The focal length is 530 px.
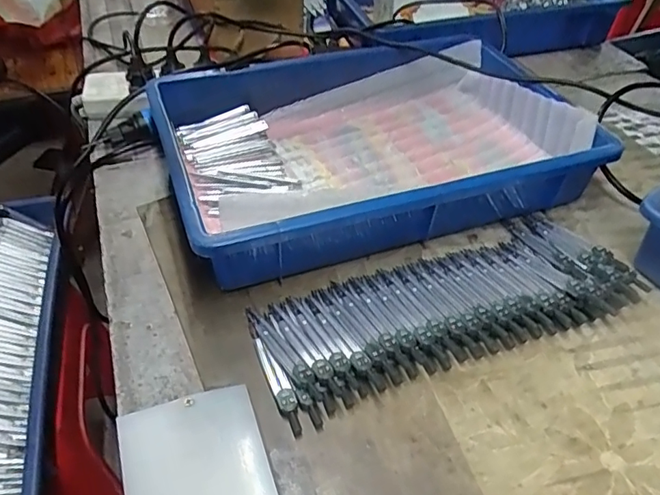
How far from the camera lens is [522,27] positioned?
0.713 metres

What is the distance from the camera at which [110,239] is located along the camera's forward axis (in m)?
0.513

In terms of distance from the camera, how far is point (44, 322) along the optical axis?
58.0cm

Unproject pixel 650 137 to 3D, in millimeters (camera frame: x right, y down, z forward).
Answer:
(389, -134, 646)

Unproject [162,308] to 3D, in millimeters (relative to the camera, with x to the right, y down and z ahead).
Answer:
(-143, 52, 453)

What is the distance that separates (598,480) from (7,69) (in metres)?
0.997

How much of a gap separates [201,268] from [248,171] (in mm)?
144

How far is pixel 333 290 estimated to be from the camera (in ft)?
1.555

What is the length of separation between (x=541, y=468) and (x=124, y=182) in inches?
18.56

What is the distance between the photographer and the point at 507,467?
1.222 ft

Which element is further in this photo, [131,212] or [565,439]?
[131,212]

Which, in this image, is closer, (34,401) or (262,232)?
(262,232)

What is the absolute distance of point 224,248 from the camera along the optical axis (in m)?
0.413

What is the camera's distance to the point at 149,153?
60.5 cm

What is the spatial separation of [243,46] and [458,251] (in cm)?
41.9

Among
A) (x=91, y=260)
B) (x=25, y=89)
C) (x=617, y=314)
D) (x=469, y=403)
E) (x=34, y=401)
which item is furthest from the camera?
(x=91, y=260)

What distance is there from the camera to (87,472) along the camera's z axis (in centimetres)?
60.8

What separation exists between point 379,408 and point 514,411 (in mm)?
102

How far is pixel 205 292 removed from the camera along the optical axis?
1.540 ft

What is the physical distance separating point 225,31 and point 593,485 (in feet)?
2.013

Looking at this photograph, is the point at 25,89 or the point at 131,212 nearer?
the point at 131,212

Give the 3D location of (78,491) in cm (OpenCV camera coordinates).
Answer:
(-28.0, 27.1, 59.2)

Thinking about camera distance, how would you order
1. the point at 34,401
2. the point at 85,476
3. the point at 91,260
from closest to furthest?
the point at 34,401, the point at 85,476, the point at 91,260
